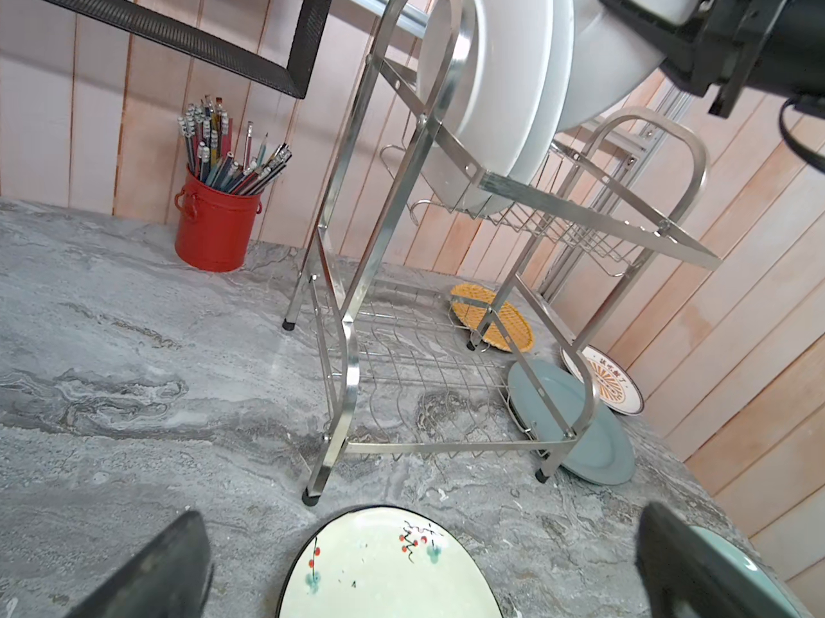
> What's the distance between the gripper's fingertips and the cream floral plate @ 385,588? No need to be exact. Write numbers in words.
thirty-four centimetres
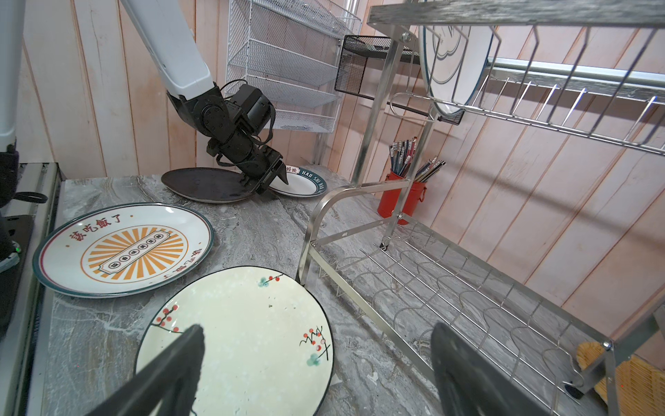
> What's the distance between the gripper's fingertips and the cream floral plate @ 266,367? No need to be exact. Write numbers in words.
nineteen centimetres
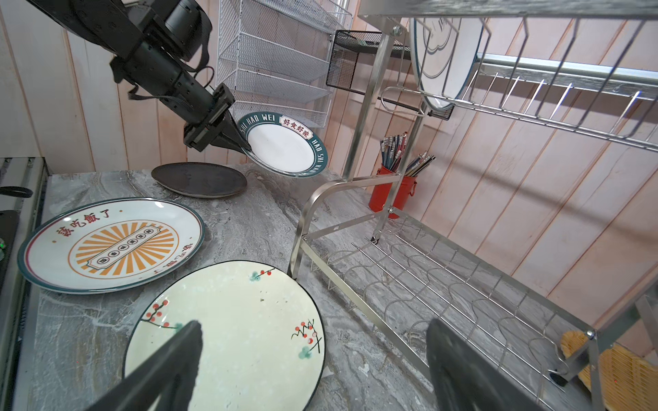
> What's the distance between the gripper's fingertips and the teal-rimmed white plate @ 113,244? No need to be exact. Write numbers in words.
thirty-seven centimetres
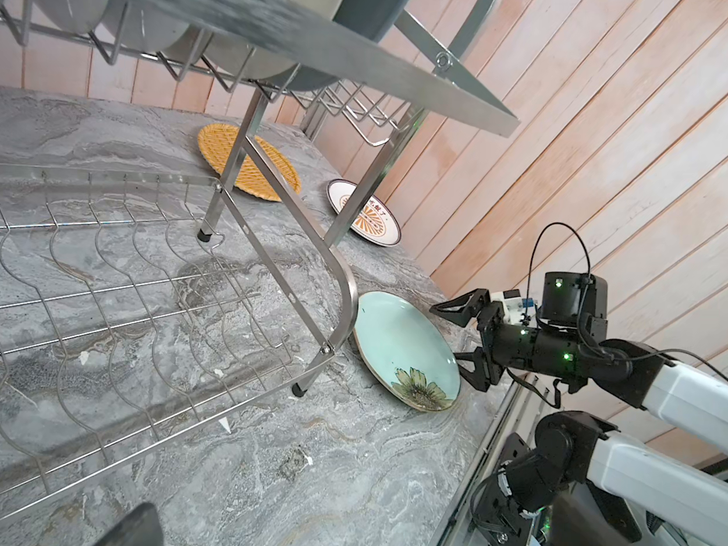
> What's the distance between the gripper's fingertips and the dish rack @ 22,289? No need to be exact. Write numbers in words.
thirty-nine centimetres
